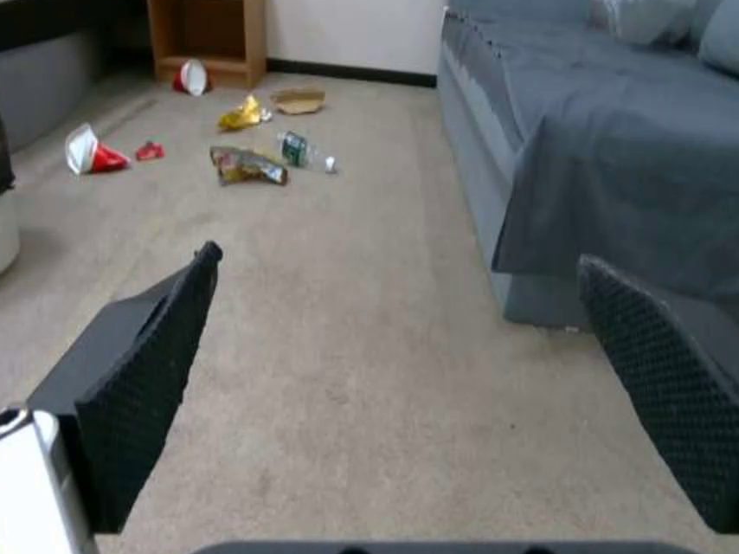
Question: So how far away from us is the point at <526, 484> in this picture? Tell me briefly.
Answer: Somewhere near 0.482 m.

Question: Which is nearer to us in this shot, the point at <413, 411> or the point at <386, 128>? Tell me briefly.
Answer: Closer: the point at <413, 411>

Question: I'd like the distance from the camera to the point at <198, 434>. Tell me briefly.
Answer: 0.510 m, roughly.

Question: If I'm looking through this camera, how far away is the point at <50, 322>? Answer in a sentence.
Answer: The point at <50, 322> sits about 0.641 m away.

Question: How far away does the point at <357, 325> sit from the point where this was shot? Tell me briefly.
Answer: Roughly 0.683 m from the viewpoint.

